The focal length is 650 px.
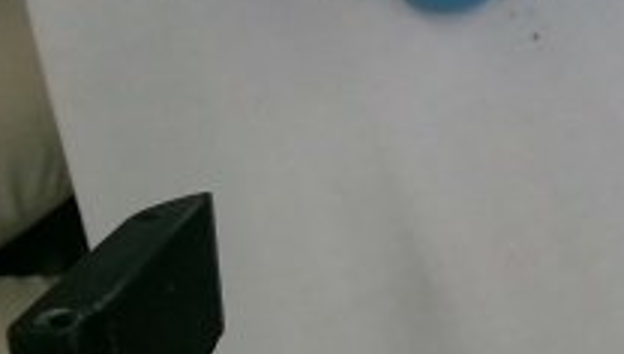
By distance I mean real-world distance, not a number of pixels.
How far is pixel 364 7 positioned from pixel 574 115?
0.307 ft

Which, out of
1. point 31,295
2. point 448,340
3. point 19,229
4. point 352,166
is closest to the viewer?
point 448,340

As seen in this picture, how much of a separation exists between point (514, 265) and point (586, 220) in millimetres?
32

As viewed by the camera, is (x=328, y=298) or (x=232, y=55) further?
(x=232, y=55)

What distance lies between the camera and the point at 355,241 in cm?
23.9

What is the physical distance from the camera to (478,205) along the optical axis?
23.5cm

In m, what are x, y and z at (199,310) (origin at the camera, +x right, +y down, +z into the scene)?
(-0.016, 0.019, 0.095)

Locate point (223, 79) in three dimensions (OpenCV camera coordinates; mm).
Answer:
(-34, -38, 264)

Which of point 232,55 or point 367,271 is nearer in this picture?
point 367,271

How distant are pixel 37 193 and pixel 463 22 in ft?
1.062

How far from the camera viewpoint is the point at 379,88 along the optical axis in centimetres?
25.4

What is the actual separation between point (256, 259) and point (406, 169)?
6.4 cm

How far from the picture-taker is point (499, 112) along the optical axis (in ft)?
0.800

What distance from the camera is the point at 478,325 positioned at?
0.736 feet

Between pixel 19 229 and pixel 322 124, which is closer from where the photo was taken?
pixel 322 124

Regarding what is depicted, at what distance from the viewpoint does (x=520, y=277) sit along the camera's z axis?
22.6 cm

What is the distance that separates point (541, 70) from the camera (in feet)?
0.807

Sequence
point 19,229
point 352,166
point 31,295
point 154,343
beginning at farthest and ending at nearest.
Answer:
point 19,229
point 31,295
point 352,166
point 154,343

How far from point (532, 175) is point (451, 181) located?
3.0cm

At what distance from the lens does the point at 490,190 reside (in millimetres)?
236

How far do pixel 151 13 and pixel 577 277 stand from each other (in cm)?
19.6

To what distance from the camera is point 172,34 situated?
273 mm

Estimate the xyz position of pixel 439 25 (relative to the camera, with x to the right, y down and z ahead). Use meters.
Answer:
(0.051, -0.060, 0.257)
